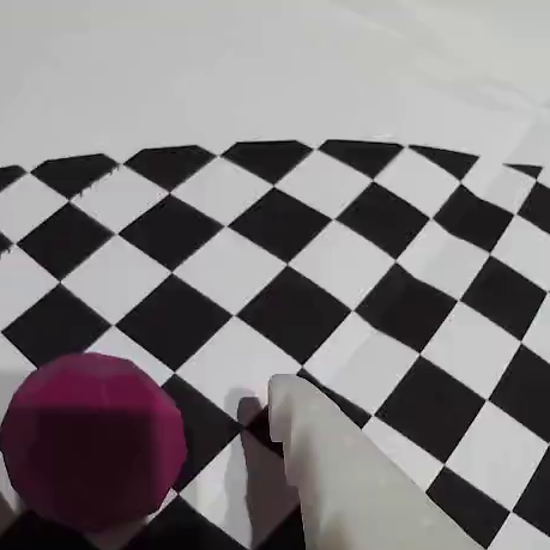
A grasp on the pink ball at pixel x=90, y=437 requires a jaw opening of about 32 mm.
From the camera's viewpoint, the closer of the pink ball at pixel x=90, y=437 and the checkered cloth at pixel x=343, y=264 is the pink ball.
